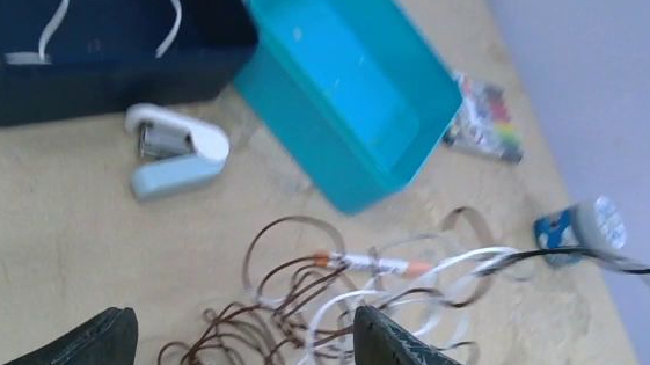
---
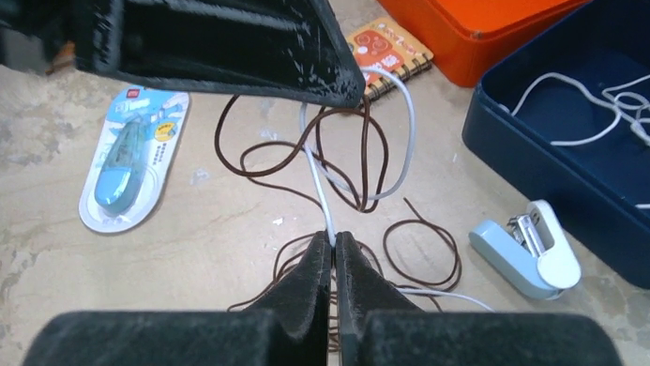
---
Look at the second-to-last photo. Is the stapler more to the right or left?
left
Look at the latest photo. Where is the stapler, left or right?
right
